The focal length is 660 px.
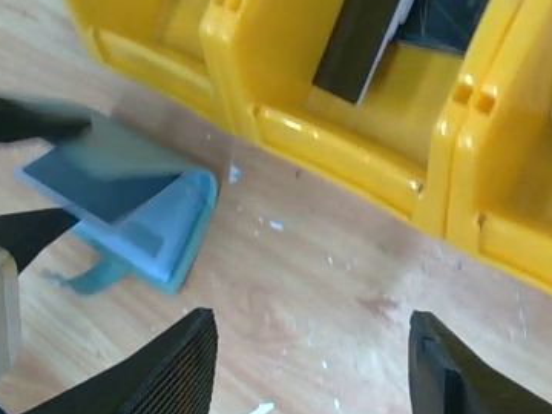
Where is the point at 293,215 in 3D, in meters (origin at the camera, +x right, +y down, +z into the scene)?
(0.011, 0.005, 0.359)

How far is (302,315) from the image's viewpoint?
350 mm

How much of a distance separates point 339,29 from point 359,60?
0.102 ft

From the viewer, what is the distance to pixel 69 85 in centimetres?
45.7

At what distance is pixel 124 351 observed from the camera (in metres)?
0.41

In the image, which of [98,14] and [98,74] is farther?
[98,74]

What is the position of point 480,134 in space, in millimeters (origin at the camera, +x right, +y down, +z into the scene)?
(73, -26, 230)

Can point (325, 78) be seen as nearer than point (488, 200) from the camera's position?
No

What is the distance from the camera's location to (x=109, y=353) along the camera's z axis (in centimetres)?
41.9

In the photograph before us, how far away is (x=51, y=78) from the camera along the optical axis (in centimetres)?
46.6

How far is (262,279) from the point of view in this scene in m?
0.36

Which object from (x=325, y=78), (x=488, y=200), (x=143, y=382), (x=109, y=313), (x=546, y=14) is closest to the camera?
(x=143, y=382)

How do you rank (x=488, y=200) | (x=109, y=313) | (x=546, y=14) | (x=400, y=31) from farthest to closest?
(x=109, y=313)
(x=400, y=31)
(x=488, y=200)
(x=546, y=14)

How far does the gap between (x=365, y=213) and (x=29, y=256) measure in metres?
0.16

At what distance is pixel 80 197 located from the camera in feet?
1.18

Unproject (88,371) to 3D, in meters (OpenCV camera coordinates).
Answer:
(-0.118, 0.105, 0.427)

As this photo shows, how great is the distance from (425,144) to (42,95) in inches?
10.97

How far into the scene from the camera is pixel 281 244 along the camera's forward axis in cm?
36.1

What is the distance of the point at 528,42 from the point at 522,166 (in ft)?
0.25

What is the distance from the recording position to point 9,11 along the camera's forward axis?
49.4 centimetres

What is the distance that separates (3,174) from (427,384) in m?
0.43

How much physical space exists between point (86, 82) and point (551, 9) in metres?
0.31

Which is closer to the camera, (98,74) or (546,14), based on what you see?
(546,14)
